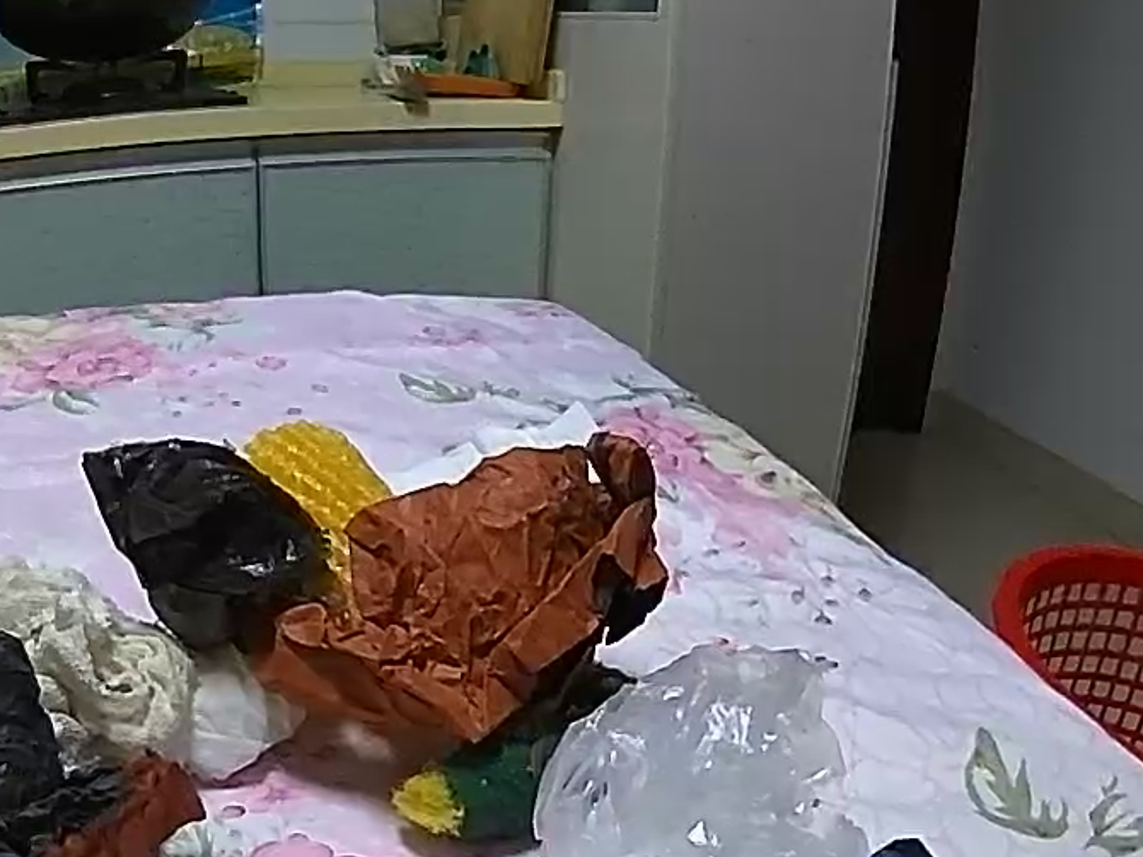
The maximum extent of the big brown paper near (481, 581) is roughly 0.10 m.
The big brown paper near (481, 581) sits 0.25 m from the camera.
